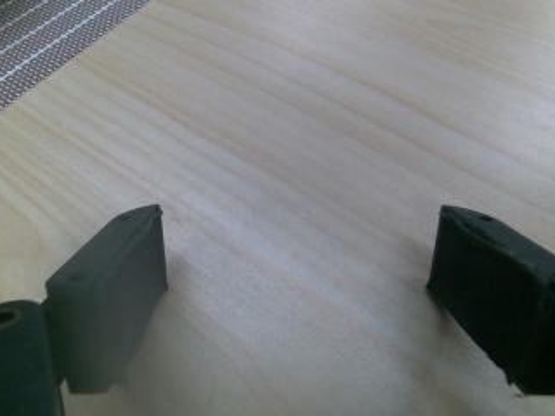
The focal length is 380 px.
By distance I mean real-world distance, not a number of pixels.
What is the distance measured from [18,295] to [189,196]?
0.177 ft

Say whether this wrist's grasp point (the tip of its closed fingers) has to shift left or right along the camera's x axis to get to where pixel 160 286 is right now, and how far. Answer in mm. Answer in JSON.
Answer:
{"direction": "left", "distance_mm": 37}

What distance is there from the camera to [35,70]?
14.2 centimetres

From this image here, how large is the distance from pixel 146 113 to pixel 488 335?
12.0 cm

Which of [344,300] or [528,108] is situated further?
[528,108]

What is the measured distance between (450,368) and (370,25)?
0.134 m

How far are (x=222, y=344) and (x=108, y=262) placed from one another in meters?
0.043

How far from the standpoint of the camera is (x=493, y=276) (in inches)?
2.84

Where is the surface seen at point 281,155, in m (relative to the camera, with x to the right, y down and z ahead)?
(0.001, -0.018, 0.125)

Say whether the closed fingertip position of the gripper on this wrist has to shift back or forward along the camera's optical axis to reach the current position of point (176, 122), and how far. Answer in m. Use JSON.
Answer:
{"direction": "forward", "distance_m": 0.018}

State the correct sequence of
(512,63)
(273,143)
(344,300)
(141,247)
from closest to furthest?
1. (141,247)
2. (344,300)
3. (273,143)
4. (512,63)

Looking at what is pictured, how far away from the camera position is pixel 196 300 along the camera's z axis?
0.101 m

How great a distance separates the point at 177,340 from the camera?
3.76 inches

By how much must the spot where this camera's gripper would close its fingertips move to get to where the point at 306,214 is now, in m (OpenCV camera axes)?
(0.003, -0.004, 0.002)

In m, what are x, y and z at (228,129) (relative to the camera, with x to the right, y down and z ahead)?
(-0.017, -0.027, 0.130)

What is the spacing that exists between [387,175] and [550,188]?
0.052 m

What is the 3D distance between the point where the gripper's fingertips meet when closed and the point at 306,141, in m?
0.033

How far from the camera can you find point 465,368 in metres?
0.095

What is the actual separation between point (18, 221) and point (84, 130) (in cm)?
3.7

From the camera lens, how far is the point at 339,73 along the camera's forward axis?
0.474ft

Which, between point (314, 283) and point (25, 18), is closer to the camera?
point (314, 283)

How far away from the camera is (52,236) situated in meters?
0.108

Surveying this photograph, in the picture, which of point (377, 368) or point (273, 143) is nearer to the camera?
point (377, 368)

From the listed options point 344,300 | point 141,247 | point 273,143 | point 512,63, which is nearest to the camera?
point 141,247

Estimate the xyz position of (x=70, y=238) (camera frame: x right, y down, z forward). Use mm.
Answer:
(-61, 9, 108)

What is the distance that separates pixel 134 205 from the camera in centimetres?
11.4

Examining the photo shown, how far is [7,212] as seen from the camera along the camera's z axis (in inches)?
4.41
